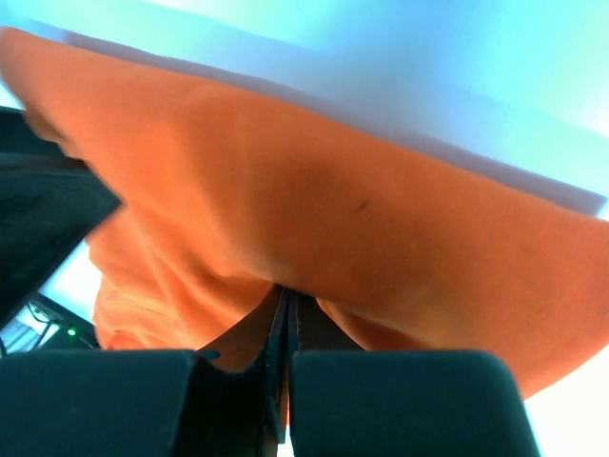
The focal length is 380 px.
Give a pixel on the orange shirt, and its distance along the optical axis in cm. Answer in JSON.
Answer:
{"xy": [333, 209], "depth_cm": 11.9}

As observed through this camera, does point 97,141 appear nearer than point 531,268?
No

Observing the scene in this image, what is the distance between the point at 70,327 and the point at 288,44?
527 mm

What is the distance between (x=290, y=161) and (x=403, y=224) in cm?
3.9

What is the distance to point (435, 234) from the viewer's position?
110 millimetres

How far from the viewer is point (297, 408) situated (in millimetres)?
30

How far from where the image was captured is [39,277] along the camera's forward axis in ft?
0.439

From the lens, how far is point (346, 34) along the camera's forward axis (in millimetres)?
98

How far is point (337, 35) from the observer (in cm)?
9.9

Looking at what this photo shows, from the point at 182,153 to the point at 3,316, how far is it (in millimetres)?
83

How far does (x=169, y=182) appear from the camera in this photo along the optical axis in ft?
0.447

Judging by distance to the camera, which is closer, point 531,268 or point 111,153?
point 531,268

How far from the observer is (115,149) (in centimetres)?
13.5

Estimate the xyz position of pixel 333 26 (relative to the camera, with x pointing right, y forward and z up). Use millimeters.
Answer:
(7, 98, 54)

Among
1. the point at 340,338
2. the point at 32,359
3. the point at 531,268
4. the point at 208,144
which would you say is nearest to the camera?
the point at 32,359

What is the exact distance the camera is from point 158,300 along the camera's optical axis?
18.9 centimetres

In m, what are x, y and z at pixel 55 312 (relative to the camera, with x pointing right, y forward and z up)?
(-0.334, 0.496, -0.108)

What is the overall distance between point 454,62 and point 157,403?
0.095 meters
